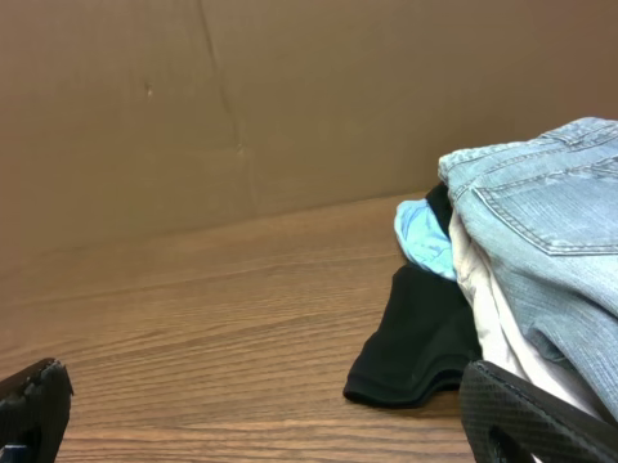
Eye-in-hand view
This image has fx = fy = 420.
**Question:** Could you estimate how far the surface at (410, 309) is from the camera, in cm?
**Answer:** 37.6

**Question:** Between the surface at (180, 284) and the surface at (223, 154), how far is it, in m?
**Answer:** 0.200

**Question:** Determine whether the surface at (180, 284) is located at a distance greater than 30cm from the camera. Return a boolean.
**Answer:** True

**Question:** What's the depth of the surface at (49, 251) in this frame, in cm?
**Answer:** 68.4

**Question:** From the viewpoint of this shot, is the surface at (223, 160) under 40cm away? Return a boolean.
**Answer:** False

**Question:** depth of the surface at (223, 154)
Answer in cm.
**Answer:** 59.4

